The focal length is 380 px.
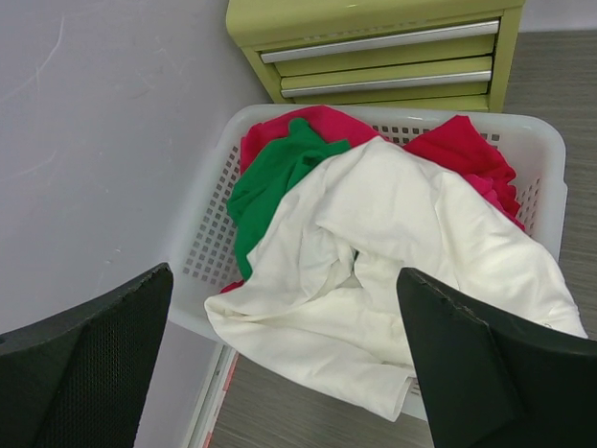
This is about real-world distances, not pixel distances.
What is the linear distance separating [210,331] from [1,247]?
18.0 cm

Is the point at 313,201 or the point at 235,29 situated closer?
the point at 313,201

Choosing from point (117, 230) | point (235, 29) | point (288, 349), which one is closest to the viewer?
point (288, 349)

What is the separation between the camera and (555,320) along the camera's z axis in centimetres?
25.0

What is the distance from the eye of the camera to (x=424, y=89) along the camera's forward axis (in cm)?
44.5

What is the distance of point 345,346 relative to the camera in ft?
1.011

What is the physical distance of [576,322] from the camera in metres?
0.250

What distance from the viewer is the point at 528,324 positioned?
0.088 meters

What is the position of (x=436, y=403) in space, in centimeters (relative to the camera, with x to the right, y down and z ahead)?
(4.2, 5.5, 11.4)

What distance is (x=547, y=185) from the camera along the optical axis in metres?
0.299

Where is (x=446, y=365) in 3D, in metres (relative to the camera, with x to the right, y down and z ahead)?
(0.042, 0.040, 0.106)

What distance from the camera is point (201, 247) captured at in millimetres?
430

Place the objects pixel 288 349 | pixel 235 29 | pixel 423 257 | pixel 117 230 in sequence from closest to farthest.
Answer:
pixel 423 257 < pixel 288 349 < pixel 117 230 < pixel 235 29

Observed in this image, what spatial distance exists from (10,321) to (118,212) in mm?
118

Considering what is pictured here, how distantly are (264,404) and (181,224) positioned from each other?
0.221 meters

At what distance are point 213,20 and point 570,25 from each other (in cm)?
42.6

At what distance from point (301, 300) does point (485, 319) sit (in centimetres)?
24.6

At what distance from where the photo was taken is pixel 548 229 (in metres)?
0.285

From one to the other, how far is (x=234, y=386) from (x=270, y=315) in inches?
6.19

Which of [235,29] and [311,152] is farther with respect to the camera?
[235,29]

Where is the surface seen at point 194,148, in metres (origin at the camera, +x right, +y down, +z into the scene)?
(-0.115, -0.084, 0.415)

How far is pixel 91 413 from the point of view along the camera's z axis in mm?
88

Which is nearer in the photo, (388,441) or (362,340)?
(362,340)
